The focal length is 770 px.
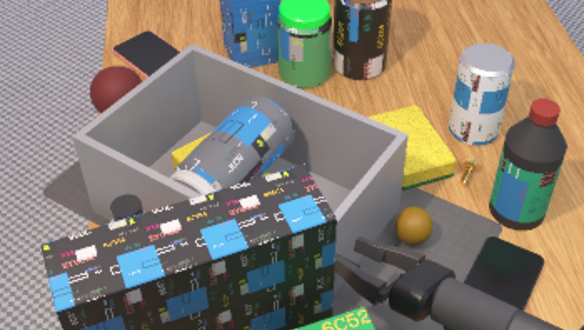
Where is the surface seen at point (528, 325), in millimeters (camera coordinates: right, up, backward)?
(194, -132, -630)

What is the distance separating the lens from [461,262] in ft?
2.796

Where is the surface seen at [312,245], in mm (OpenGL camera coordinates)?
(15, -56, -539)

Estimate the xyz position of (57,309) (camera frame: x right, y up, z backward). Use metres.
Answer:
(-0.143, -0.088, -0.480)

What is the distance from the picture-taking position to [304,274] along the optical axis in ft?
1.831

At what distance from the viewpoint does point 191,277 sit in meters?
0.509

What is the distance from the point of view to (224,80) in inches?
36.89

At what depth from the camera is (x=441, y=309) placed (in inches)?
26.10

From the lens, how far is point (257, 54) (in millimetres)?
1089

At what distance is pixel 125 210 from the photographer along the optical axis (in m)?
0.755

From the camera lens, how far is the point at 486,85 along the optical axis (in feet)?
2.978

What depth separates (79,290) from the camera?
48.9 cm
